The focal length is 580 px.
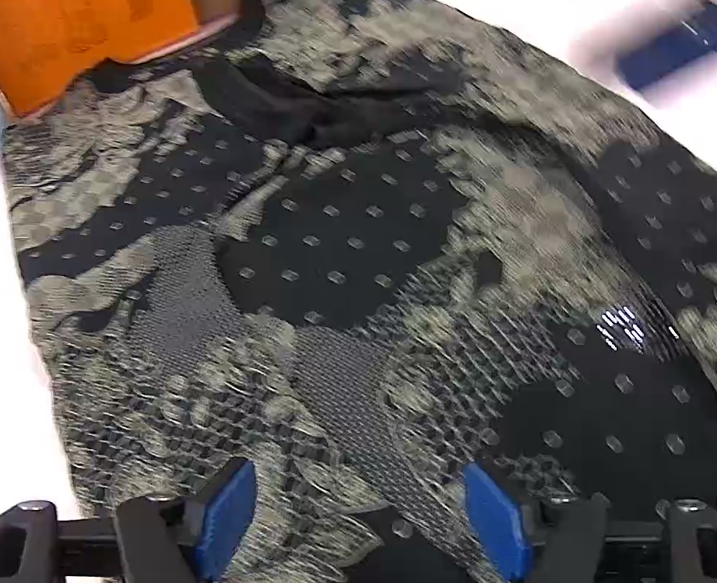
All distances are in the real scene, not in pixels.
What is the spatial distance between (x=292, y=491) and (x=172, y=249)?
13.2 cm

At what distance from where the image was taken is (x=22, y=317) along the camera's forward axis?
0.240m

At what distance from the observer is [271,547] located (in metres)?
0.152

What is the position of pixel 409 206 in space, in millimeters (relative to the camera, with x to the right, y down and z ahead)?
(21, -35, 240)

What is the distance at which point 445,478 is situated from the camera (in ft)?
0.520

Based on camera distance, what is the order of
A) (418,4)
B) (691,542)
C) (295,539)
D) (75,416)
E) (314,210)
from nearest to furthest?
(691,542)
(295,539)
(75,416)
(314,210)
(418,4)

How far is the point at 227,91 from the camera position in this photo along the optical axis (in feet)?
1.144

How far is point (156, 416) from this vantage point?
0.621ft

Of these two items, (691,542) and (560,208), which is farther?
(560,208)

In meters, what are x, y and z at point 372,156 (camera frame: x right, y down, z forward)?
(0.007, -0.064, 0.270)

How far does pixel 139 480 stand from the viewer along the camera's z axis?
6.79 inches

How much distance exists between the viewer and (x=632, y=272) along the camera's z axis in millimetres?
196

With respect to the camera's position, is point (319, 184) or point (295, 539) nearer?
point (295, 539)

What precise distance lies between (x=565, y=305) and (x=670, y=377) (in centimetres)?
4.4

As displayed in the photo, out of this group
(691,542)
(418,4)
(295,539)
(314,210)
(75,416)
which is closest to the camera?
(691,542)

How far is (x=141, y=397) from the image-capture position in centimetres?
19.5

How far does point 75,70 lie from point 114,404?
1.322 feet

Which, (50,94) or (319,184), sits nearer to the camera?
(319,184)

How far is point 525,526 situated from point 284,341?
126 mm

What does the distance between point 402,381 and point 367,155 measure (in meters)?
0.128

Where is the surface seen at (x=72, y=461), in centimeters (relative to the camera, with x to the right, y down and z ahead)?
(-10.0, 5.8, 18.0)

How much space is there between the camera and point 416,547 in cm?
14.6

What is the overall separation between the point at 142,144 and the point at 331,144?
0.404ft
